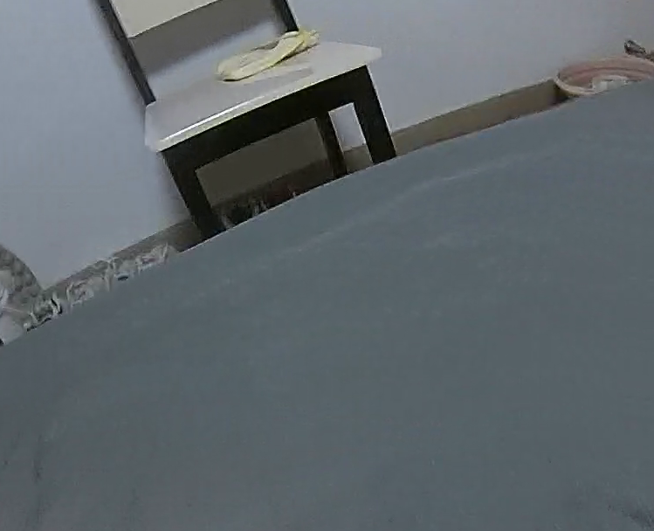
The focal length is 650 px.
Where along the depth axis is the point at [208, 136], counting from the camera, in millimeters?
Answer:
1045 mm.
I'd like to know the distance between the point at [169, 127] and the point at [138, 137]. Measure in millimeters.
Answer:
443 mm.
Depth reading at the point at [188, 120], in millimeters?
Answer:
1062 mm.
